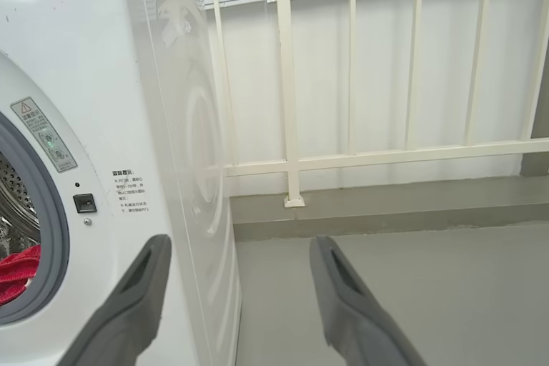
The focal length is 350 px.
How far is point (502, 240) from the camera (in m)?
0.943
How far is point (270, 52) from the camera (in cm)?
107.1
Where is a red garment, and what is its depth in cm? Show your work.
Position in the image: (3, 278)
Edge pixels: (0, 260), (15, 298)
Apparent span = √((15 − 0)² + (298 − 260)²) = 41 px
Physical span ≈ 5.4 cm
Distance = focal length × physical span ÷ apparent span = 350 × 5.4 ÷ 41 = 46.1 cm
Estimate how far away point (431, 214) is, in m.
1.037
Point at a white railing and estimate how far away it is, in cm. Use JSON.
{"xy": [414, 146], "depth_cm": 114.1}
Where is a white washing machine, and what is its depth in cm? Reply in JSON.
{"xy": [116, 39], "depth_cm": 30.0}
